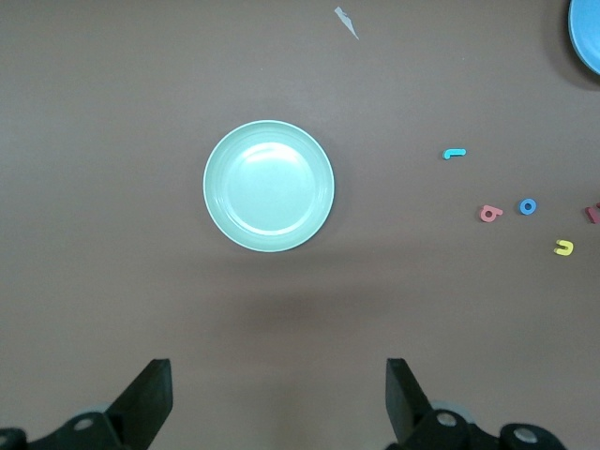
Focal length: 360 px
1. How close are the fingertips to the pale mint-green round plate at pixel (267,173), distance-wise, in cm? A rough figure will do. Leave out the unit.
43
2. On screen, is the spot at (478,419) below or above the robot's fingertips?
below
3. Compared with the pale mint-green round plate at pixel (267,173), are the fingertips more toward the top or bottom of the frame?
bottom
